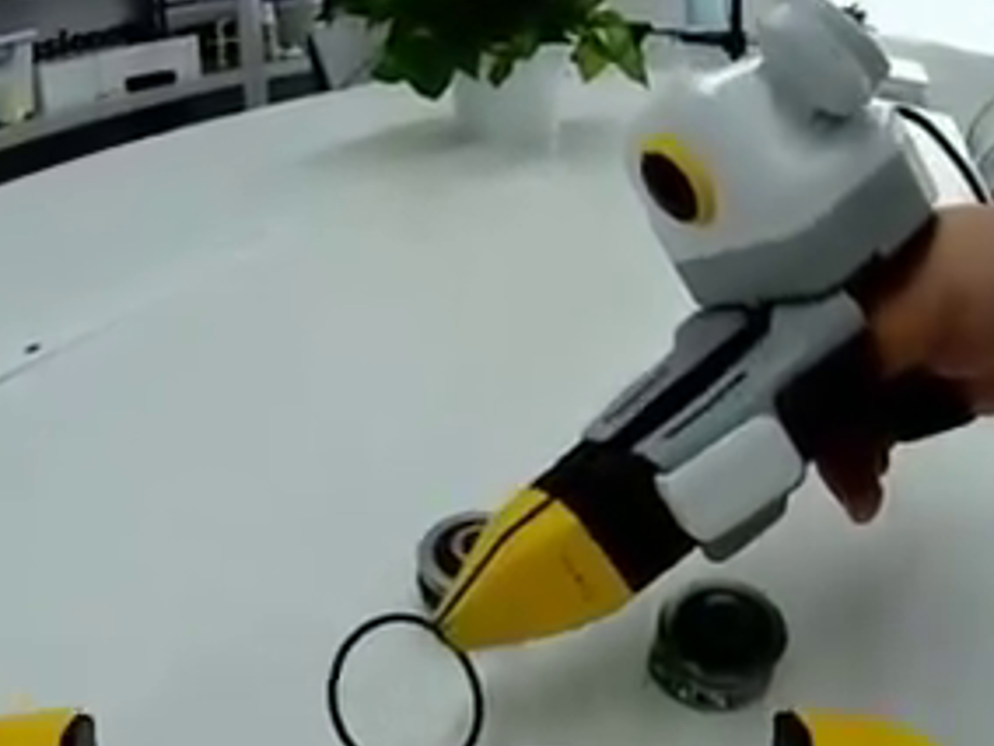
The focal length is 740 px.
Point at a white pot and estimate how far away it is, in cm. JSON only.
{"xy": [516, 117], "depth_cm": 85.3}
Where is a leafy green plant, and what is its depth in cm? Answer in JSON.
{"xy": [474, 1], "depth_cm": 76.1}
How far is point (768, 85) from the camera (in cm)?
17.2
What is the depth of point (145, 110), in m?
2.576
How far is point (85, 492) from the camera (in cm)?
29.7
